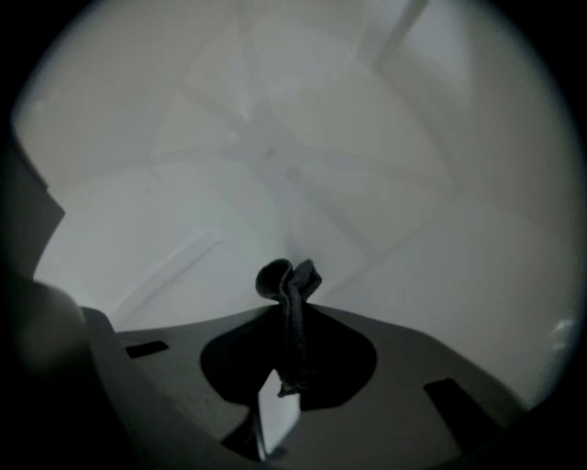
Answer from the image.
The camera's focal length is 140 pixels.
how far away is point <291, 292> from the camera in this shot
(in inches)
about 4.1 inches
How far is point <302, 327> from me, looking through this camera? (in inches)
about 3.3 inches
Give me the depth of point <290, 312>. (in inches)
about 3.6 inches
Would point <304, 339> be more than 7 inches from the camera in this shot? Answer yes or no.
no
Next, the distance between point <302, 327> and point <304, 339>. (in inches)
about 0.3 inches
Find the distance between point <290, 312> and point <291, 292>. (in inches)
about 0.6 inches
